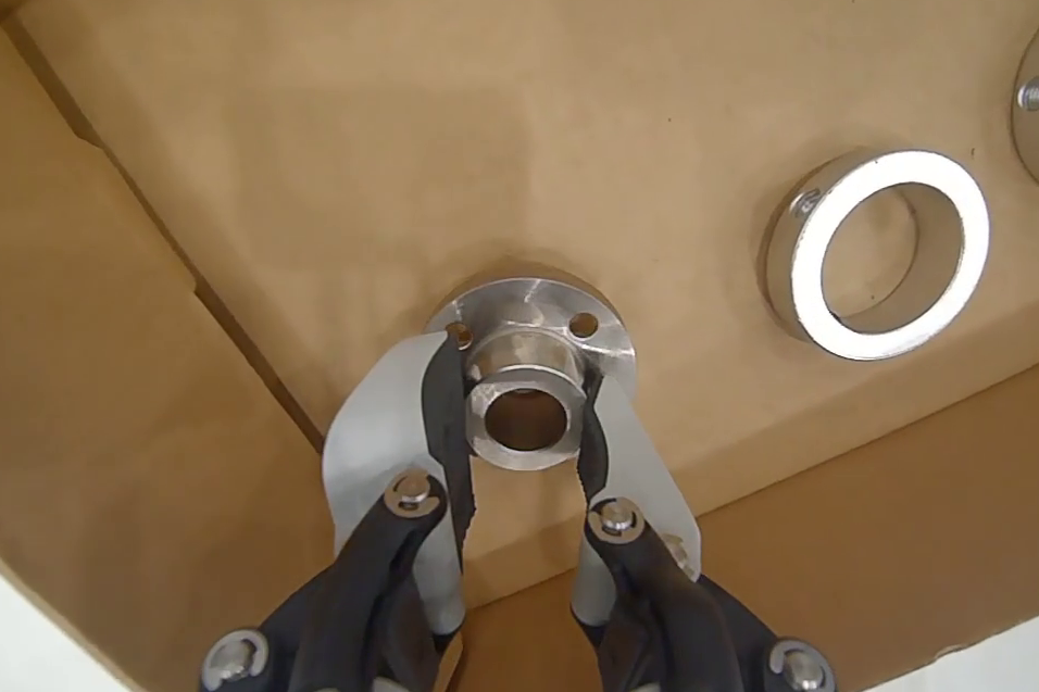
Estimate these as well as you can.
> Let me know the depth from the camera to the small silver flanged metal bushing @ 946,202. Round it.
0.12 meters
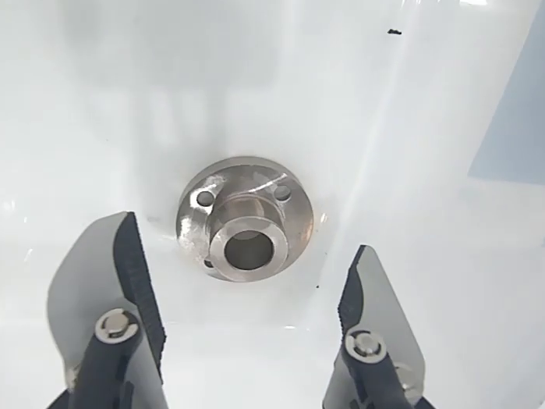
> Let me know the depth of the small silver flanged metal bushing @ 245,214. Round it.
0.13 meters
